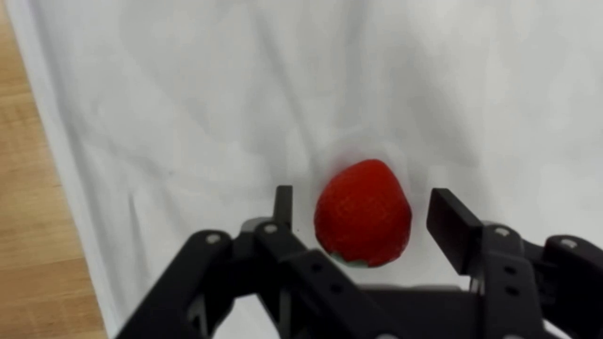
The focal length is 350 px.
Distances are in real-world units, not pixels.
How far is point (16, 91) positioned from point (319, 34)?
156 millimetres

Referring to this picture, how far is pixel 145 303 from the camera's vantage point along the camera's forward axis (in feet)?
0.276

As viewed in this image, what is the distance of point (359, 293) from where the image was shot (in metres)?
0.082

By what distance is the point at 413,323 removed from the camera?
0.081 meters

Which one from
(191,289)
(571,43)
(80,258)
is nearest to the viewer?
(191,289)

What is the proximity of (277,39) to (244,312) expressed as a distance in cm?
15.8

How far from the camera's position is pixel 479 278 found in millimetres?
102

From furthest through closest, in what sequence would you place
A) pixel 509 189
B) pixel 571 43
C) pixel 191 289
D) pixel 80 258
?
pixel 80 258 > pixel 509 189 > pixel 571 43 > pixel 191 289

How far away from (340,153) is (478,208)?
79 mm

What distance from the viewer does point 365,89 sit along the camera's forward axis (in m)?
0.166

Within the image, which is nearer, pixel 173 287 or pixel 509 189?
pixel 173 287

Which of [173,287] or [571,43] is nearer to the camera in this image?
[173,287]

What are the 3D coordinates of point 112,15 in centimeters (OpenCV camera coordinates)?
(-8.8, -7.2, 16.2)

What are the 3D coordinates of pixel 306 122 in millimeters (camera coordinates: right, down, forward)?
(2, -23, 173)

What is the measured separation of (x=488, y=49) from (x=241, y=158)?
0.128m

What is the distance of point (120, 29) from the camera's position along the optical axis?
16.4 cm

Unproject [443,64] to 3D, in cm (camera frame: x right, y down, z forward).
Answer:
(6.6, -4.9, 16.1)

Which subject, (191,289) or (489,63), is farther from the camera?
(489,63)

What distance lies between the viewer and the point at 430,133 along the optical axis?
0.171 metres

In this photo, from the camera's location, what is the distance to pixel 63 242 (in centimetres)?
20.3

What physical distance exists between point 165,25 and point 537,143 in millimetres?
188

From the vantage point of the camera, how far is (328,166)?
0.179 metres

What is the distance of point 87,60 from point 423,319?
0.182 meters
